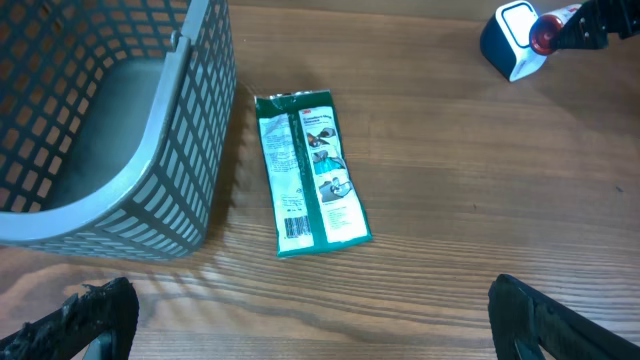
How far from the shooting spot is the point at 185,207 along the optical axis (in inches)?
13.55

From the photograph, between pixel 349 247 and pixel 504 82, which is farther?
pixel 504 82

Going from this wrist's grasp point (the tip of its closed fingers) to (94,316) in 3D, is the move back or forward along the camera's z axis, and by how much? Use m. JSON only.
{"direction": "back", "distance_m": 0.023}

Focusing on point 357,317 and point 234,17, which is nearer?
point 357,317

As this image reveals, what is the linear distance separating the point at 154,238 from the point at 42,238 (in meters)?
0.139

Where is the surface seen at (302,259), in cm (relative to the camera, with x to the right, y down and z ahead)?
(-2.6, 11.3, 46.7)

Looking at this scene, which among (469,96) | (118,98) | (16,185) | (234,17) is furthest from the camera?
(234,17)

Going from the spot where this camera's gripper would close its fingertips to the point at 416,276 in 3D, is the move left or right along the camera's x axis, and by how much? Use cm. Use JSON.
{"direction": "right", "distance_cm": 13.7}

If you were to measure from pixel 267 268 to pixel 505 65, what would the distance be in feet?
1.885

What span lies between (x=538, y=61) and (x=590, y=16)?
0.147 metres

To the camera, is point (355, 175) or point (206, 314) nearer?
point (206, 314)

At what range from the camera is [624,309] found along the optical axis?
1.470ft

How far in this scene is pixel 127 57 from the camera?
1.944 feet

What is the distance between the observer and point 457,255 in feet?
1.560

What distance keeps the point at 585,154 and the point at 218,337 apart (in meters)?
0.661

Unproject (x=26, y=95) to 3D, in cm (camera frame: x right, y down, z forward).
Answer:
(-39.2, -11.4, 42.8)

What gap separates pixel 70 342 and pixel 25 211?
1.628 feet

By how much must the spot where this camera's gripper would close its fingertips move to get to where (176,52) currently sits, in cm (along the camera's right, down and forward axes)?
(-11.2, -13.4, 15.7)

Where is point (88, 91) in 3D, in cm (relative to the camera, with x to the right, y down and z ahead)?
(-39.3, -15.1, 54.4)

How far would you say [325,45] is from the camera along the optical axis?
662mm

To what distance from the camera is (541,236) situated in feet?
1.615

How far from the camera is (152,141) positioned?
21.5 centimetres

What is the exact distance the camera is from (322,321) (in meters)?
0.431

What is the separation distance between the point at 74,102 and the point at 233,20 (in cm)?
34.4

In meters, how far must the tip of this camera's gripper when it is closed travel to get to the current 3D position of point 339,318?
0.370

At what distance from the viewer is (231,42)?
0.469m

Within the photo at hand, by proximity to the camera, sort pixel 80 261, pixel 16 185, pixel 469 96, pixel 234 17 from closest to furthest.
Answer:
pixel 16 185 < pixel 80 261 < pixel 469 96 < pixel 234 17
